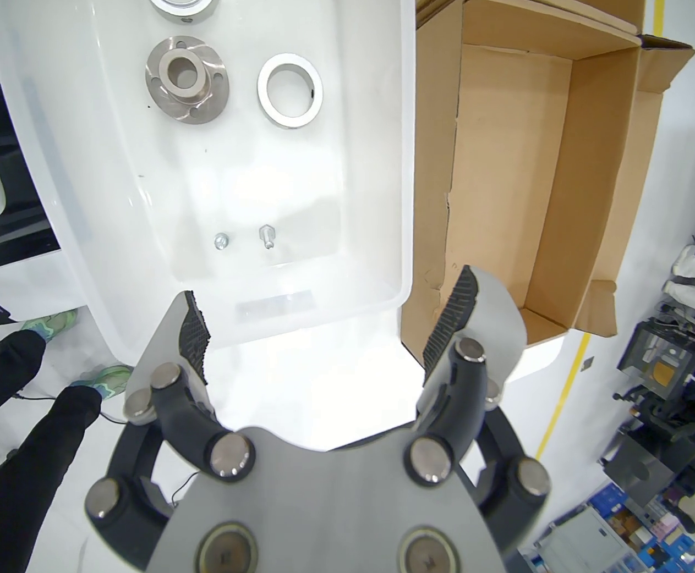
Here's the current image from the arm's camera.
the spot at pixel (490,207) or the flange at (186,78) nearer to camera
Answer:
flange at (186,78)
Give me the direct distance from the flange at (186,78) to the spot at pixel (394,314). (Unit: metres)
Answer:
0.294
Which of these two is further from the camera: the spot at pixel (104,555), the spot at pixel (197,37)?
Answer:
spot at pixel (104,555)
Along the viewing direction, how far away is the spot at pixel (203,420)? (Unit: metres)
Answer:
0.067
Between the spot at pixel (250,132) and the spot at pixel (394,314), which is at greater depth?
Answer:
spot at pixel (394,314)
